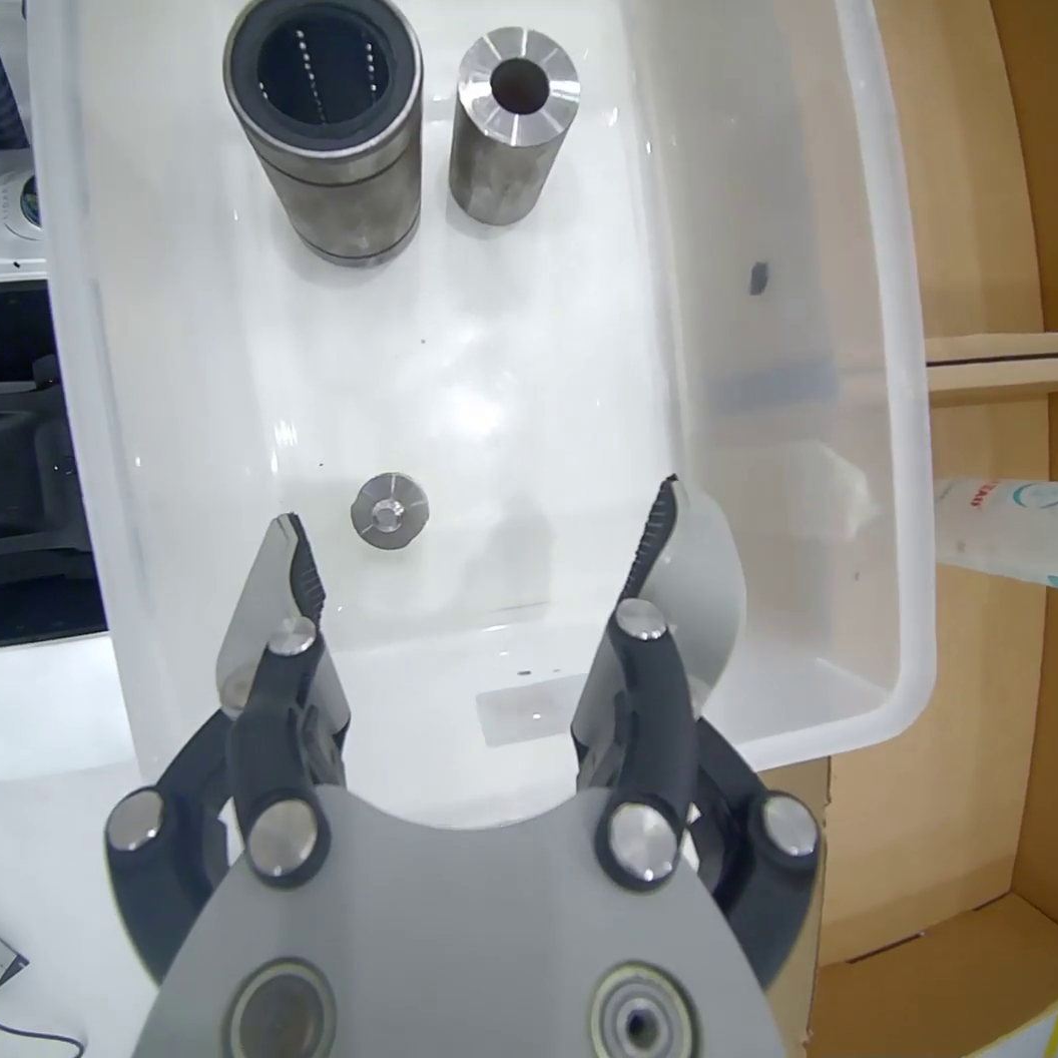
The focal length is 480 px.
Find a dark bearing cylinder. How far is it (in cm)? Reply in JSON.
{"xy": [321, 78], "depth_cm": 13.9}
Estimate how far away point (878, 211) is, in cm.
10.7
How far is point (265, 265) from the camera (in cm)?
18.3
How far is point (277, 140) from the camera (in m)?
0.12
